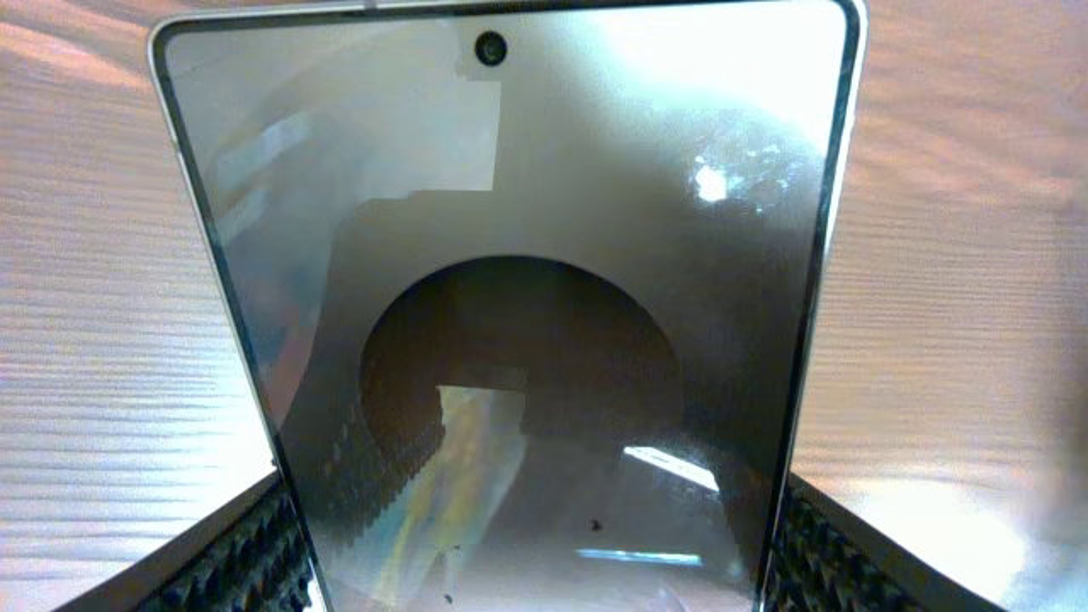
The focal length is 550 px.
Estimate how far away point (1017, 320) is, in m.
0.36
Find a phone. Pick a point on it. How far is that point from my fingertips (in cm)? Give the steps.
Where the fingertips would meet: at (543, 502), depth ≈ 9.5 cm
Phone: at (515, 186), depth ≈ 6.6 cm
Forward = object depth - fingertip depth = 6.6 - 9.5 = -2.9 cm
Right of the fingertips ≈ -0.3 cm
Down from the fingertips ≈ -4.8 cm
Total distance = √(forward² + right² + down²) = √((-2.9)² + (-0.3)² + (-4.8)²) = 5.6 cm
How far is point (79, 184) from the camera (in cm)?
18.9
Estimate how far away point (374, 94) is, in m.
0.06
